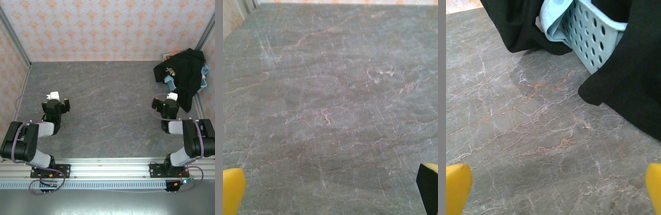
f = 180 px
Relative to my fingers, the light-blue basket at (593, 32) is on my right.
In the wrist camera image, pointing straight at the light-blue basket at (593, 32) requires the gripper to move up.
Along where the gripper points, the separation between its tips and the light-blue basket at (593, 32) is 10 centimetres.
